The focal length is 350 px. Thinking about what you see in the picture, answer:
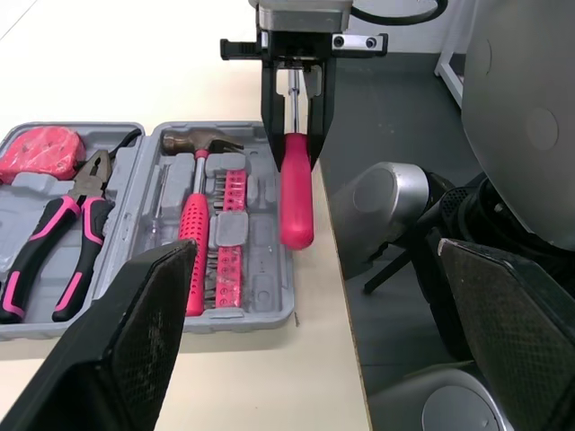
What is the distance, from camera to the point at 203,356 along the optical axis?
0.698 feet

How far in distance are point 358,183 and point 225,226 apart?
0.220m

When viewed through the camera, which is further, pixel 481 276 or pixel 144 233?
pixel 144 233

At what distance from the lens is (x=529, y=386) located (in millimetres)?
66

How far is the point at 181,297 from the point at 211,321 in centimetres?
13.4

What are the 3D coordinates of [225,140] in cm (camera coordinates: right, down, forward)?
(-5.6, -6.9, 31.5)

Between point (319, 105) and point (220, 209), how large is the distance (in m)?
0.108

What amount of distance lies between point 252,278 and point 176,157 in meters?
0.132

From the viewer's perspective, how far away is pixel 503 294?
2.87 inches

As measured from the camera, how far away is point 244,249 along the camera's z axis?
253mm

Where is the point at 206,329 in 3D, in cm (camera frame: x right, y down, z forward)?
(-5.0, 6.8, 21.6)

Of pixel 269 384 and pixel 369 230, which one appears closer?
pixel 269 384

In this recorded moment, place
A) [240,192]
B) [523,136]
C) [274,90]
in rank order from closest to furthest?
[523,136] < [274,90] < [240,192]

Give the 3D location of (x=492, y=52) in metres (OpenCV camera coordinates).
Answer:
(0.115, -0.094, 0.198)

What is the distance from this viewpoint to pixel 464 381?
0.260m

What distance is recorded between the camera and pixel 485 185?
28.2cm

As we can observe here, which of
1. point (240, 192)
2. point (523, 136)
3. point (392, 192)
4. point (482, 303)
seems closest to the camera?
point (482, 303)

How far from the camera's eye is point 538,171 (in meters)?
0.183

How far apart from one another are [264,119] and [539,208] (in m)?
0.172

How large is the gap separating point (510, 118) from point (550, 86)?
3.1 cm

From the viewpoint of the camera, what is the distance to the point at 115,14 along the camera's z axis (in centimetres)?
49.9

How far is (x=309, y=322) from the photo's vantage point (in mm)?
229
